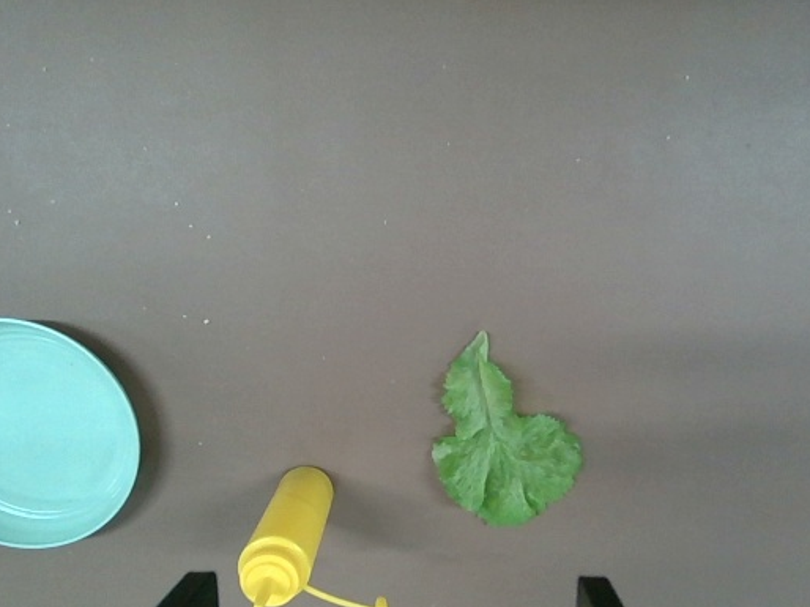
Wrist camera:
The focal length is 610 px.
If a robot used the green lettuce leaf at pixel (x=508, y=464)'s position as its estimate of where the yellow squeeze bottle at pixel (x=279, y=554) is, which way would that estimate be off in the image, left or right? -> Right.
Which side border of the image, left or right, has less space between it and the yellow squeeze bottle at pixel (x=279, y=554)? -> Left.
